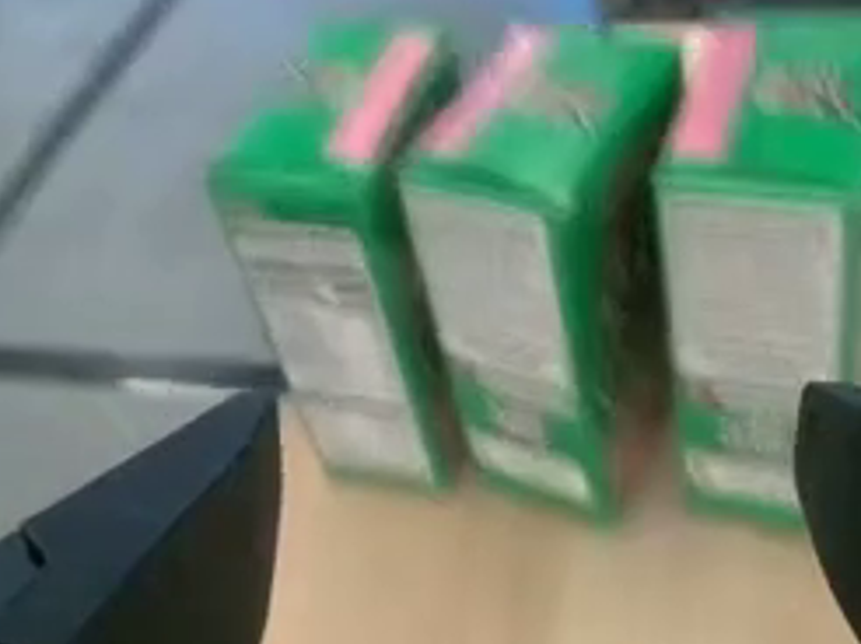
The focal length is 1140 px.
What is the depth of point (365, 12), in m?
2.649
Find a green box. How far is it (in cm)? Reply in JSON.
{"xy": [533, 159], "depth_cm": 25.4}
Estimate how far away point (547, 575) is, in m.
0.311
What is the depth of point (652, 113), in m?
0.272
